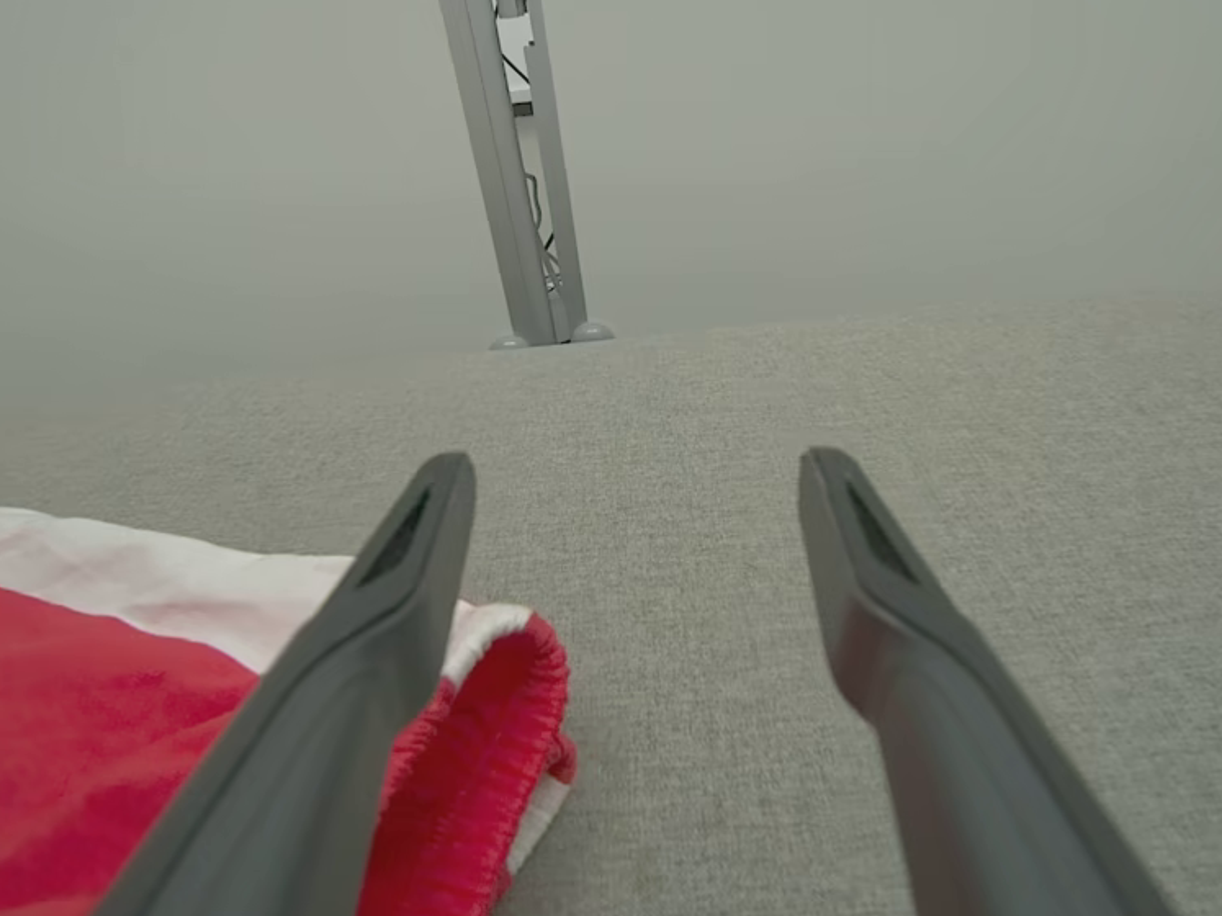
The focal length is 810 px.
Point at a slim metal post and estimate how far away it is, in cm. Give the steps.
Location: (496, 77)
Endpoints: (450, 53), (545, 35)
Apparent size = √((545 - 450)² + (53 - 35)²) = 97 px
Actual size ≈ 7.1 cm
Distance from the camera = focal length · actual size / apparent size = 810 · 7.1 / 97 = 59.3 cm
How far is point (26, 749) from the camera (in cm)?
18.4
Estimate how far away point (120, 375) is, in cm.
71.5
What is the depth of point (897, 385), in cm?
32.3
